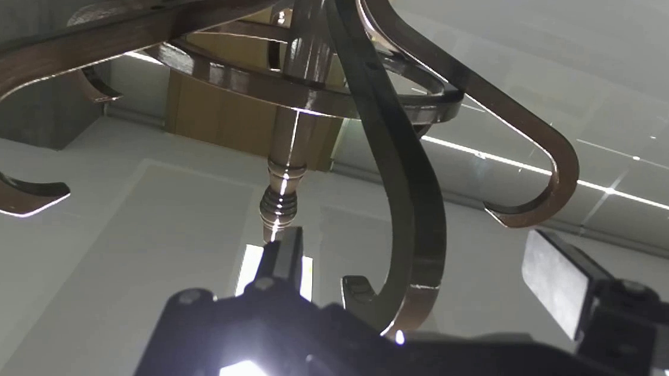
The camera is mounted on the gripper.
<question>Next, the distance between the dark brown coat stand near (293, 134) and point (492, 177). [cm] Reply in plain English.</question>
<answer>The estimated distance from point (492, 177) to the dark brown coat stand near (293, 134) is 276.3 cm.</answer>
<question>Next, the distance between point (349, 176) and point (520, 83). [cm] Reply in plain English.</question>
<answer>The estimated distance from point (520, 83) to point (349, 176) is 122.5 cm.</answer>
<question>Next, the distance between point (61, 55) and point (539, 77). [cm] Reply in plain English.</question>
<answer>The estimated distance from point (539, 77) to point (61, 55) is 276.4 cm.</answer>
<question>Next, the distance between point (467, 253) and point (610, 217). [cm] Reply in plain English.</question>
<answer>The estimated distance from point (610, 217) to point (467, 253) is 146.5 cm.</answer>
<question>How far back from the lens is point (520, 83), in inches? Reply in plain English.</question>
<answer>The camera sees point (520, 83) at a depth of 99.8 in.</answer>
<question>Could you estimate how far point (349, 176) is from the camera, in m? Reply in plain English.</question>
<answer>The estimated depth of point (349, 176) from the camera is 2.799 m.</answer>
